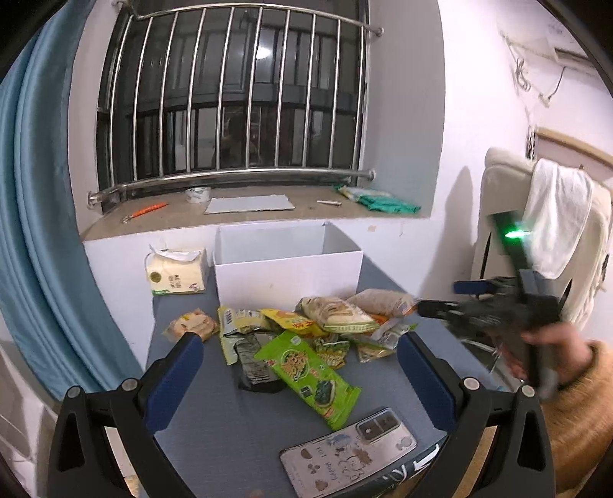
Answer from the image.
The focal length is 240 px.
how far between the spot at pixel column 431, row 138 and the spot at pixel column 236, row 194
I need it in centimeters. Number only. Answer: 79.2
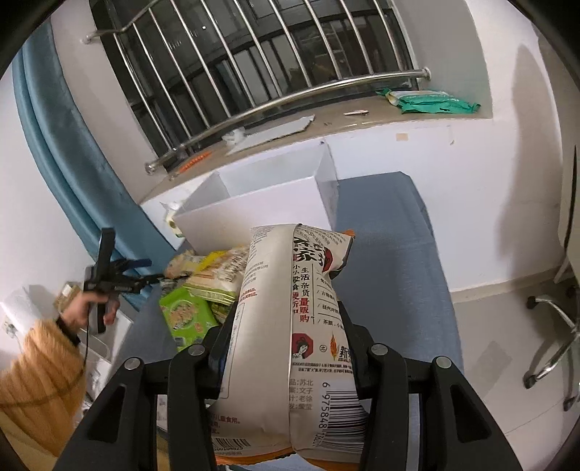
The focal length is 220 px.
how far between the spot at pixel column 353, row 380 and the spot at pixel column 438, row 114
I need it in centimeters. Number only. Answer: 58.1
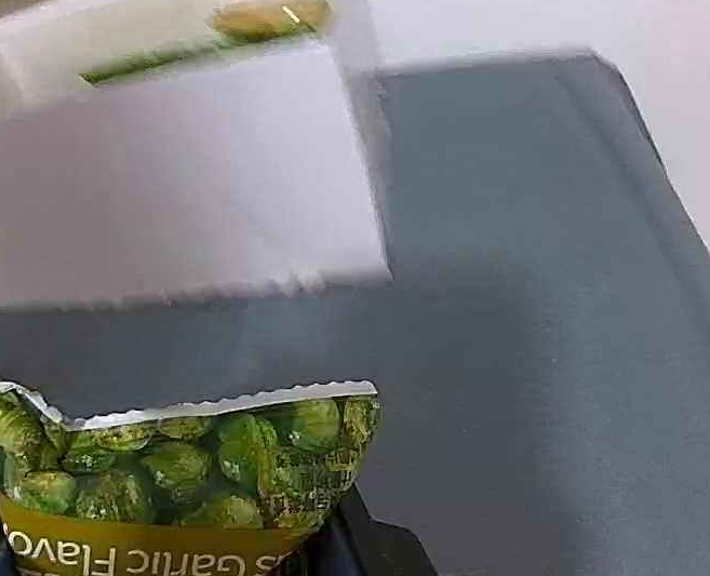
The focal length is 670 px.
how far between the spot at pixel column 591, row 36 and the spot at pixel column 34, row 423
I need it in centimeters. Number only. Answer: 48.1
